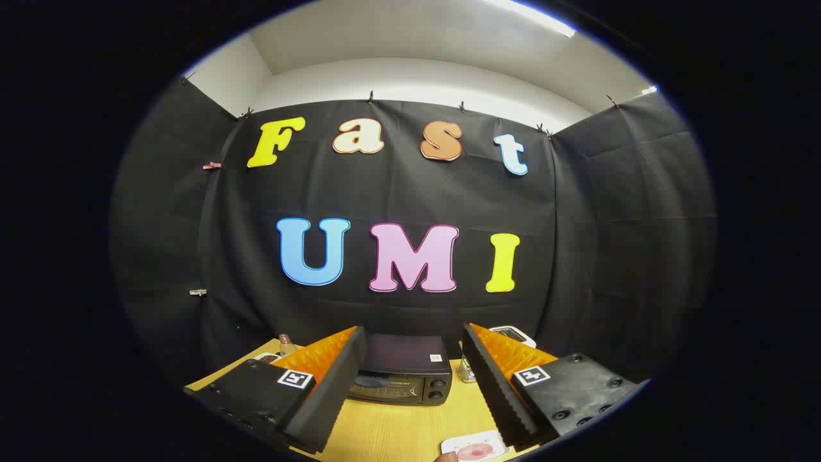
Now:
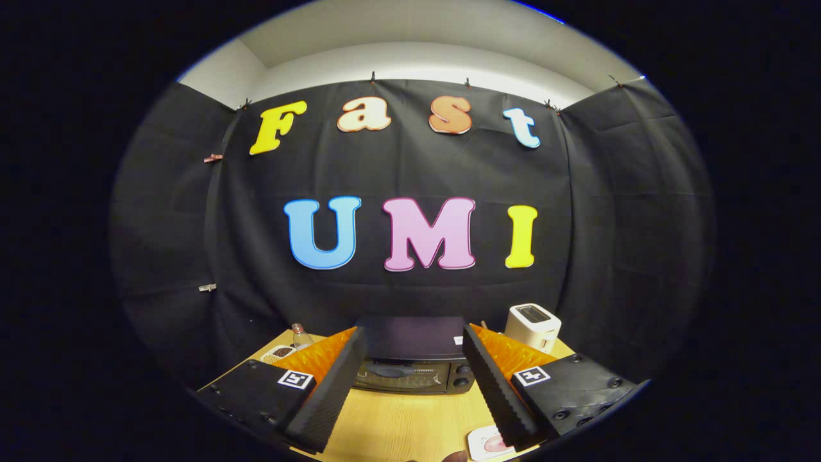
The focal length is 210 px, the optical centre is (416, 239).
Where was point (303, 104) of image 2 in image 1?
[301, 120]
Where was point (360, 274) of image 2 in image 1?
[346, 292]
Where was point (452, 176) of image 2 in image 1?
[439, 203]
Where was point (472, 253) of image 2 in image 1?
[453, 278]
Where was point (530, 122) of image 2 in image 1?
[519, 148]
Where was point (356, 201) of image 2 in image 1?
[346, 224]
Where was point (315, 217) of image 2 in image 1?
[305, 236]
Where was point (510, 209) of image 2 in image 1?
[493, 237]
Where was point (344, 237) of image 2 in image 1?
[332, 256]
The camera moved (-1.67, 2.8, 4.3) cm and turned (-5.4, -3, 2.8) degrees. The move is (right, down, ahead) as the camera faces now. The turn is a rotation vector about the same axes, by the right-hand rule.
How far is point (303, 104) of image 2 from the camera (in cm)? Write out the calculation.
Match in image 1: (301, 120)
Lens distortion: too large to triangulate
Depth ~ 73.4 cm
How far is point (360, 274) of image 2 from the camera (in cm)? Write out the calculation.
Match in image 1: (346, 292)
Lens distortion: too large to triangulate
Depth ~ 77.7 cm
